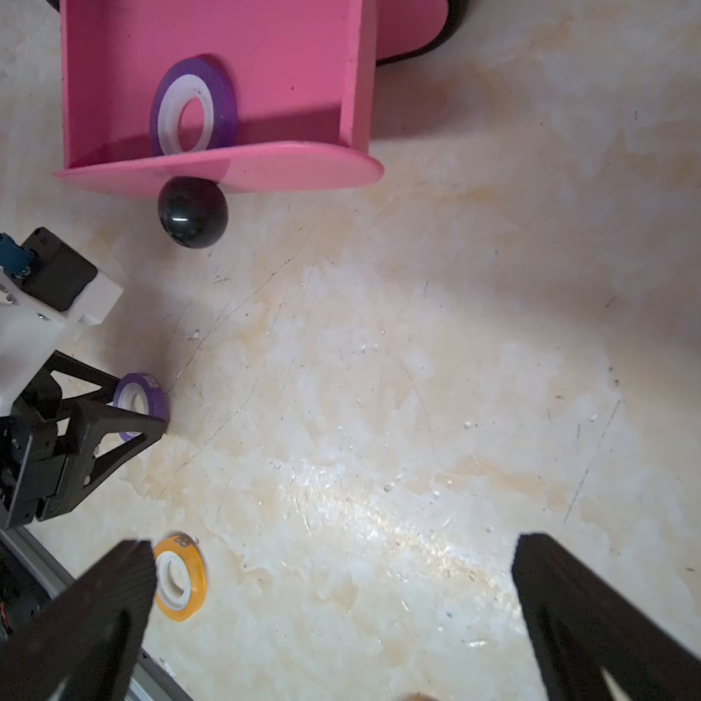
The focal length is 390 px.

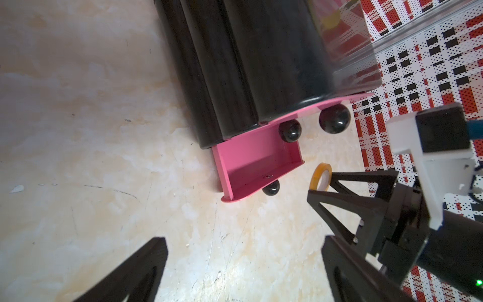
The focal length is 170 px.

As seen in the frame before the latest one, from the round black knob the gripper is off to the right.
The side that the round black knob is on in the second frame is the right.
